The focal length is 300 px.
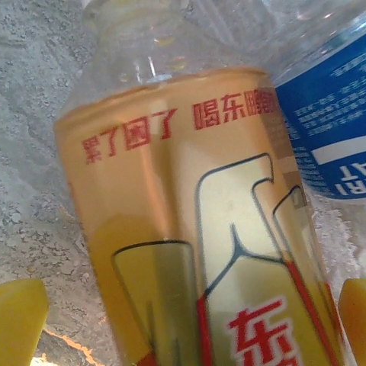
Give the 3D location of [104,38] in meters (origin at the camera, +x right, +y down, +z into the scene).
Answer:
(-0.031, -0.057, 0.118)

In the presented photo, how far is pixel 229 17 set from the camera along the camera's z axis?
0.425ft

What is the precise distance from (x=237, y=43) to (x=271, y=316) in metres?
0.112

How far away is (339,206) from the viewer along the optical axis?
0.147 metres

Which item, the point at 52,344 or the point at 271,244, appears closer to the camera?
the point at 271,244

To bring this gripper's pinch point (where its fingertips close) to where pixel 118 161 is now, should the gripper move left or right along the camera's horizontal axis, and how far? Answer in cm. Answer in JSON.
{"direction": "left", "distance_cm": 1.7}

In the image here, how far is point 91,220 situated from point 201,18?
0.331 feet

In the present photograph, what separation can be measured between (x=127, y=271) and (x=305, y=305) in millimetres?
42

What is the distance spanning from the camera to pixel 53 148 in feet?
0.380

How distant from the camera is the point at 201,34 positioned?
127 millimetres

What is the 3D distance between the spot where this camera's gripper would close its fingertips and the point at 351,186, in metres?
0.062

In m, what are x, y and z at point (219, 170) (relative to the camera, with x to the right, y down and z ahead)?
(0.008, -0.003, 0.063)

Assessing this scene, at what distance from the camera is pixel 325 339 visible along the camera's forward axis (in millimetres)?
70

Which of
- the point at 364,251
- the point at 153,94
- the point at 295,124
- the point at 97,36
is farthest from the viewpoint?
the point at 364,251

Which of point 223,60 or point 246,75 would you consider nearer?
point 246,75

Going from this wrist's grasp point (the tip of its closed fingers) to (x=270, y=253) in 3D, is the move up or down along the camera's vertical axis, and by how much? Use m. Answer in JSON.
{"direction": "up", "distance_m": 0.019}

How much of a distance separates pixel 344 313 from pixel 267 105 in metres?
0.067

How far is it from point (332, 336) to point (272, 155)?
0.155 ft

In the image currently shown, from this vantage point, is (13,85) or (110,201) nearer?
(110,201)

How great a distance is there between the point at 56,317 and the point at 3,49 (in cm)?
10.4

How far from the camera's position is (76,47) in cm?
11.6

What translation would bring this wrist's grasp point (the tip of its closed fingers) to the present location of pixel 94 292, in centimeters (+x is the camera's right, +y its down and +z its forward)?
(-3.9, 0.9, 2.9)

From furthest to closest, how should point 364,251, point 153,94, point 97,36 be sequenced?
point 364,251, point 97,36, point 153,94

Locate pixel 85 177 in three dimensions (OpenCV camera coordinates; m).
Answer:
(-0.023, -0.001, 0.070)

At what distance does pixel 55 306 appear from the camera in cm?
11.9

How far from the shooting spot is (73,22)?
0.115m

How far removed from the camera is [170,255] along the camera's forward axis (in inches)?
2.50
